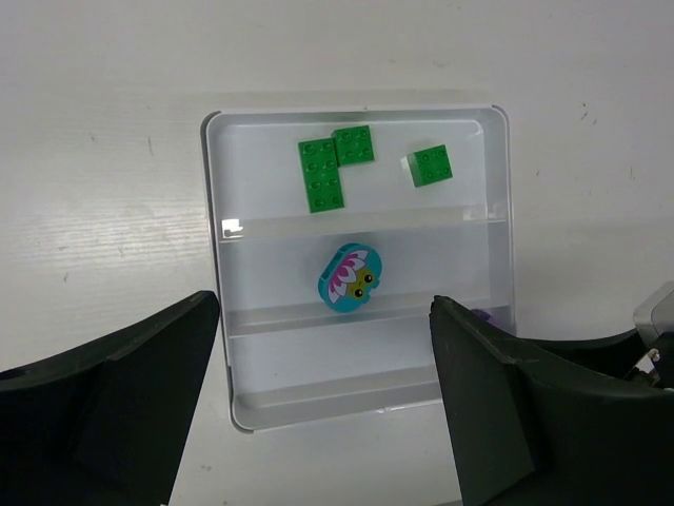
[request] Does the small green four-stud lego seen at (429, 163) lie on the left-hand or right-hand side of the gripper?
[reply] right
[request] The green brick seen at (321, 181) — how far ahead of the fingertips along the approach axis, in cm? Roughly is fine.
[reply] 20
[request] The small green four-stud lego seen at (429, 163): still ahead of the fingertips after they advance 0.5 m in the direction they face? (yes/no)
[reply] No
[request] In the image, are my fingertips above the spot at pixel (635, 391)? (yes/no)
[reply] Yes
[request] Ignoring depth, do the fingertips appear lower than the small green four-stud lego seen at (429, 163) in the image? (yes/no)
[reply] Yes
